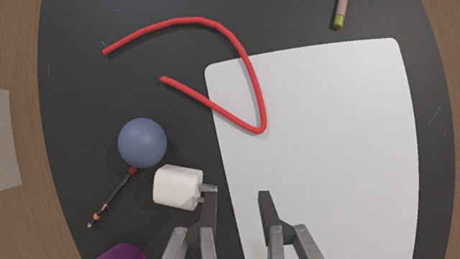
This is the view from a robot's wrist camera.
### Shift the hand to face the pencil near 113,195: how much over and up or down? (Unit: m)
0.123 meters left / 0.037 meters down.

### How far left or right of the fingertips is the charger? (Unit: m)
0.044 meters left.

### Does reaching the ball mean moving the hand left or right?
Left.

